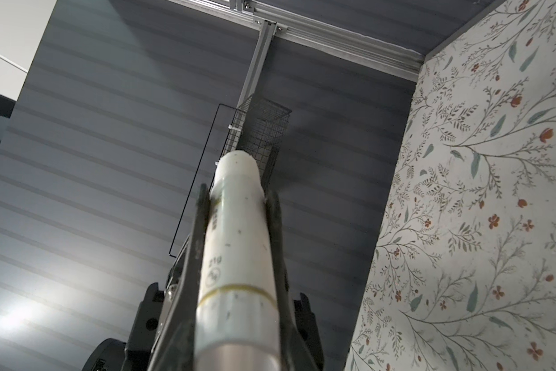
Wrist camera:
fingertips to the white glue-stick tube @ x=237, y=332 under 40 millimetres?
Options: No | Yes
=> Yes
